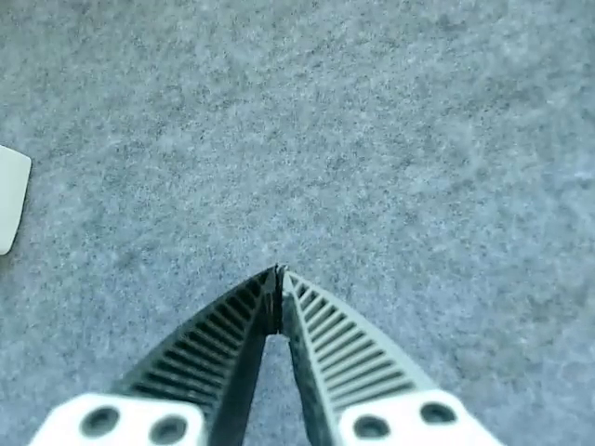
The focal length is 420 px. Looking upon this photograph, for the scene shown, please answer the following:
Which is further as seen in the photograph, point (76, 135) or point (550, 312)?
point (76, 135)

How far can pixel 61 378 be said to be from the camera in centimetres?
16.2

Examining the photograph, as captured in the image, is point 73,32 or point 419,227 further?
point 73,32

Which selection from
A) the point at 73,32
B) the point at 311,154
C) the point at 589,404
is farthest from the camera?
the point at 73,32

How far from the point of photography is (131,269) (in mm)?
166

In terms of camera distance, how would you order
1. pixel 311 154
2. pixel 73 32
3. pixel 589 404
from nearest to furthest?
pixel 589 404
pixel 311 154
pixel 73 32

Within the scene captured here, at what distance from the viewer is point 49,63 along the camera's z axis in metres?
0.207

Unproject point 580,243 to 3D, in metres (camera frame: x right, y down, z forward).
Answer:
(0.086, 0.006, 0.129)

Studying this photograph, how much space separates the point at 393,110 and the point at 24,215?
0.538 ft

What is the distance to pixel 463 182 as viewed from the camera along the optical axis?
0.142 meters

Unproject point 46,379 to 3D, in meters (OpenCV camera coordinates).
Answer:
(-0.098, 0.060, 0.163)

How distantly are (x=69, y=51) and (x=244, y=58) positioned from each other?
9.4 cm

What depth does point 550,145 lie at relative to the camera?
0.453ft

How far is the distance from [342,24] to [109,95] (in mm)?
108

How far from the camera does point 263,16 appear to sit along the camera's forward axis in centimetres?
18.1

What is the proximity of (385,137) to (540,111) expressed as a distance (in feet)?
0.168

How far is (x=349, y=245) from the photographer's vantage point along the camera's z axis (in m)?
0.146

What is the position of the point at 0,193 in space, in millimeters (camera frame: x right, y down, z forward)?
(-131, -14, 185)

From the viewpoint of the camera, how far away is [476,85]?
5.87 inches

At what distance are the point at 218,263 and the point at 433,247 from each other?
0.252 ft

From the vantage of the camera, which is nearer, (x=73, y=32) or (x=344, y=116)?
(x=344, y=116)

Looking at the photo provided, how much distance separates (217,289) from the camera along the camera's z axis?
0.506 ft

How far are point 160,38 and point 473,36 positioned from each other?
13.4 centimetres
